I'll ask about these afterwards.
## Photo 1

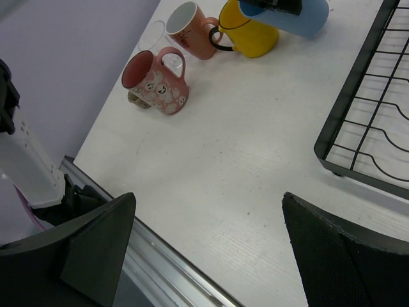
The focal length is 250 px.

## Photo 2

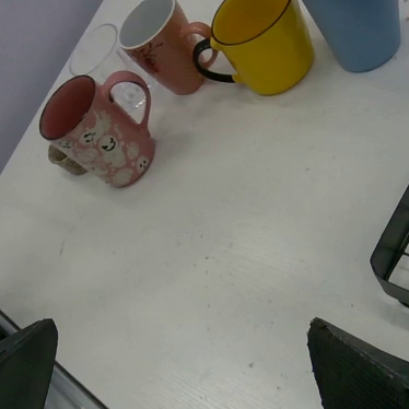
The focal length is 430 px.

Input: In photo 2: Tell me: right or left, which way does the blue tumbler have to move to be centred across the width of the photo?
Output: left
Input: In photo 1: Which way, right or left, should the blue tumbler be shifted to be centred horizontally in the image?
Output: left
